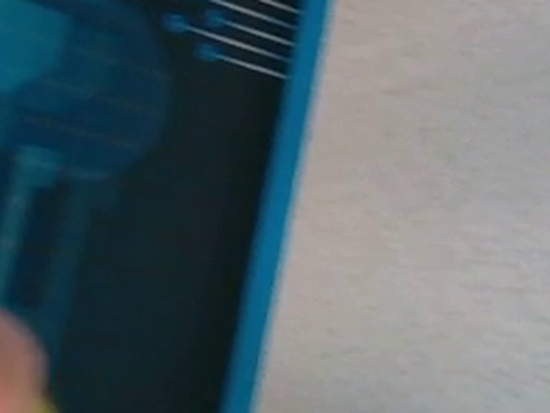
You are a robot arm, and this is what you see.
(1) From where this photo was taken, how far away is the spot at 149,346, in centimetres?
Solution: 80.4 cm
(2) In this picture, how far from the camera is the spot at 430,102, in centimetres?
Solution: 63.0 cm
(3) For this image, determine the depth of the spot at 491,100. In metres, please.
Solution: 0.566 m
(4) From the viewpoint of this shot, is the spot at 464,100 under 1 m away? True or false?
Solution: true
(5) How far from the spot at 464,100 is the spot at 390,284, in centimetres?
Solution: 14.6 cm
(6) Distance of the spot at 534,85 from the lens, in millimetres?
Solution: 533 mm
